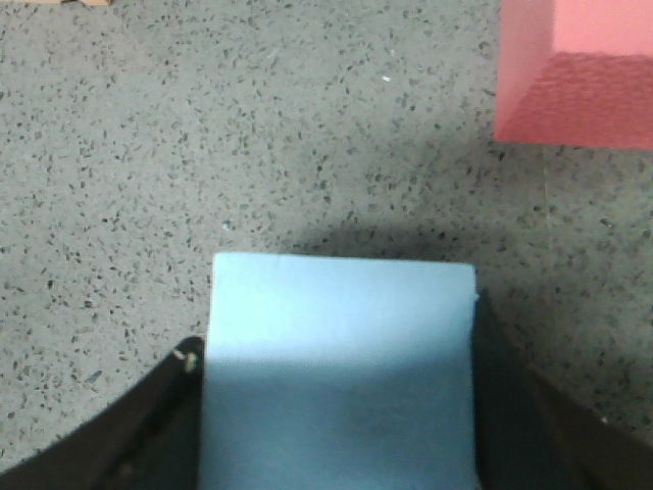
Need depth of pixel [192, 208] from the camera. Use inches. -> 7.1 inches.
Need depth of the block at pixel [343, 285] from the camera. Use inches. -> 4.3 inches.
Need depth of pixel [30, 116] from the camera. Use inches. -> 7.6 inches.
